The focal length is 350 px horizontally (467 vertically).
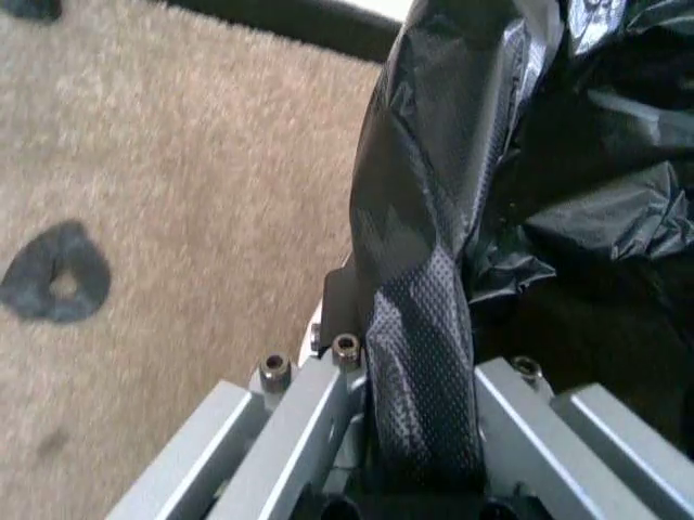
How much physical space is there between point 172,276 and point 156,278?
0.013m

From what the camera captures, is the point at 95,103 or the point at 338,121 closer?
the point at 95,103

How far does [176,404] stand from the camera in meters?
0.287

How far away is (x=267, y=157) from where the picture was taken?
0.368 m

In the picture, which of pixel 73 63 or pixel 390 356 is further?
pixel 73 63

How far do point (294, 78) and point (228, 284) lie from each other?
0.646 feet

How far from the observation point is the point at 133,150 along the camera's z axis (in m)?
0.314

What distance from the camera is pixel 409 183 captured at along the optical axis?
0.308 ft

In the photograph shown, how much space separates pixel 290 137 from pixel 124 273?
19.1 cm

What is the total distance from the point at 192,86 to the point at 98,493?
278 millimetres

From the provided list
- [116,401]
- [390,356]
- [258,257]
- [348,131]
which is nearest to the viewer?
[390,356]

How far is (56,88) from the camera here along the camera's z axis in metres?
0.298

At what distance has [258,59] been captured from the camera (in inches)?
15.26

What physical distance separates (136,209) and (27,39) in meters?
0.139

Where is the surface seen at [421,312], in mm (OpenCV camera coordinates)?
(19, 9, 85)

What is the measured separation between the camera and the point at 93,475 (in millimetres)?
258

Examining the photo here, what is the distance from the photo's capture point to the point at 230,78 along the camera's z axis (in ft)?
1.208

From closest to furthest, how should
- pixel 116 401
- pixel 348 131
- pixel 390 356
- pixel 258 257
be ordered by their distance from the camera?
pixel 390 356
pixel 116 401
pixel 258 257
pixel 348 131

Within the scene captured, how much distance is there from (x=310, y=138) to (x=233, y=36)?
4.54 inches

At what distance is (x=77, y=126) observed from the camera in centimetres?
29.9

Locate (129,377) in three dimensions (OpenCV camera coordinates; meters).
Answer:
(-0.172, 0.070, 0.279)

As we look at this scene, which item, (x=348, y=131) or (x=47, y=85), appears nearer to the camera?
(x=47, y=85)

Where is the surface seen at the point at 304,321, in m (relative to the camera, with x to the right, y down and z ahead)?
(-0.039, 0.044, 0.343)
